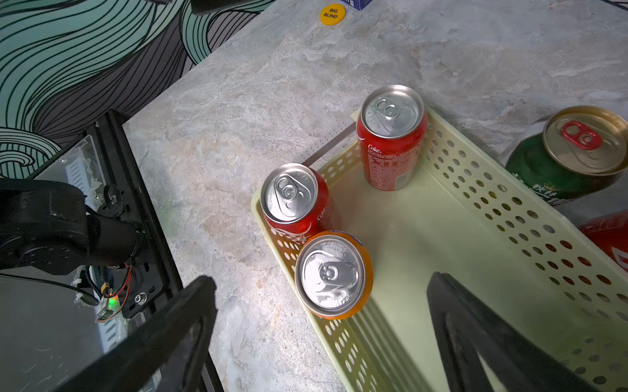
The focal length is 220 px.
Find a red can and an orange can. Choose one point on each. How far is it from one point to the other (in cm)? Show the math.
Red can: at (393, 116), depth ~ 20.6 cm
Orange can: at (334, 264), depth ~ 16.8 cm
Offset across the image ~ 13.1 cm
Depth offset = 20.6 - 16.8 = 3.8 cm
Distance = sqrt(offset across the image**2 + depth offset**2) = sqrt(13.1**2 + 3.8**2) = 13.6 cm
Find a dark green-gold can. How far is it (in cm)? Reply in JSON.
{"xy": [572, 159], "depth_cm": 16.2}
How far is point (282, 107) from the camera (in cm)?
40.3
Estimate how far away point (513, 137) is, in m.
0.293
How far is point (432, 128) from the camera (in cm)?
23.9
